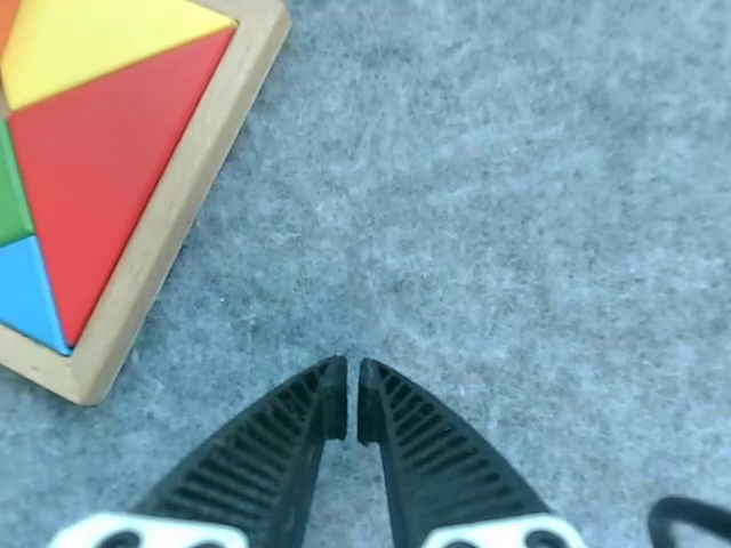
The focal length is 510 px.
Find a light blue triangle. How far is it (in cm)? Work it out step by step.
Position in the image: (29, 313)
Edge pixels: (8, 245), (36, 340)
Apparent size = sqrt((36 - 8)^2 + (340 - 245)^2) = 99 px
True size: about 2.7 cm
Distance from the camera = focal length * true size / apparent size = 510 * 2.7 / 99 = 13.9 cm
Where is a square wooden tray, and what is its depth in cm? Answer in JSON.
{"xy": [82, 377], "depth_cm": 13.3}
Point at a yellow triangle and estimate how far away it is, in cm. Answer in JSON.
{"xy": [64, 42], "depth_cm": 14.5}
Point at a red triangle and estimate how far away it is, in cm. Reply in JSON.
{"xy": [95, 145], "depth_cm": 14.0}
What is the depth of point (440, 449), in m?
0.094
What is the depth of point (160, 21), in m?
0.144
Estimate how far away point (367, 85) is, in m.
0.148
